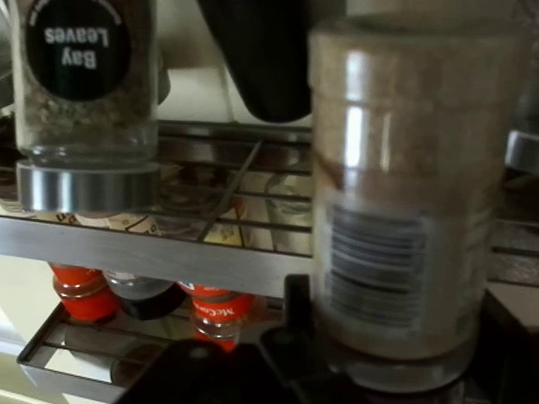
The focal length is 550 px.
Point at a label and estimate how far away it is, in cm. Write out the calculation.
Position in the image: (78, 35)
Opposite edges: (25, 42), (129, 42)
Apparent span = 129 - 25 = 104 px
Physical span ≈ 2.8 cm
Depth = focal length * physical span / apparent span = 550 * 2.8 / 104 = 14.8 cm
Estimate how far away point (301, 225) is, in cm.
22.3
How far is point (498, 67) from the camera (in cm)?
9.4
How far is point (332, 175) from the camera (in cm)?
11.3
